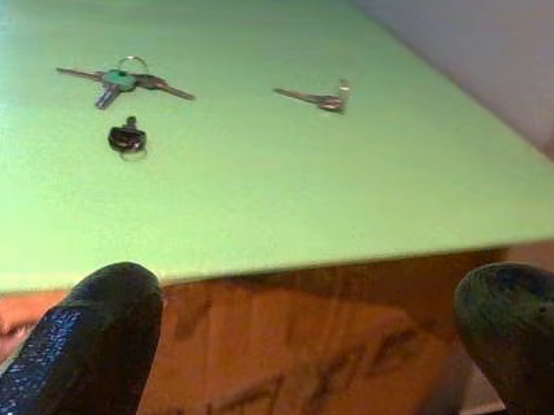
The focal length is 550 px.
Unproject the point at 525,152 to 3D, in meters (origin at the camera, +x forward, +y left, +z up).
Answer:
(0.397, -0.180, 0.039)

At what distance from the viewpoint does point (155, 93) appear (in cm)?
37.0

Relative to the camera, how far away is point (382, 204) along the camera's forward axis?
0.31 meters

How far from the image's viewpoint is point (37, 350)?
2.60 inches

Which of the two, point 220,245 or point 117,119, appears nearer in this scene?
point 220,245

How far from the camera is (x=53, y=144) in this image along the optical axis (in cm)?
30.0

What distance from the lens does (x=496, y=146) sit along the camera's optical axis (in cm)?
39.7

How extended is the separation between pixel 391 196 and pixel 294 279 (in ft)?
0.27

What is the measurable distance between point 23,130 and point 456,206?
0.25 metres

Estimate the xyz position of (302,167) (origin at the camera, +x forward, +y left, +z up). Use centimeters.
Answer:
(32.6, -1.5, 2.3)

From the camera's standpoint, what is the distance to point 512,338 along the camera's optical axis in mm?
83

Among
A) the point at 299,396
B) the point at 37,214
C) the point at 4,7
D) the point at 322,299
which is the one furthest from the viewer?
the point at 4,7

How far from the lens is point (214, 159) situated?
0.32 meters

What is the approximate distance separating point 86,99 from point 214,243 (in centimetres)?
15.6

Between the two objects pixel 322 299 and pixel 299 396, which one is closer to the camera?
pixel 322 299

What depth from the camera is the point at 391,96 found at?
43.8 centimetres

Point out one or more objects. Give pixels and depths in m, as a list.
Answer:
- cardboard box (251, 396): 0.335 m
- small dark fob (126, 135): 0.314 m
- single key (329, 103): 0.404 m

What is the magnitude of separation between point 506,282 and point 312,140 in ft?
0.89
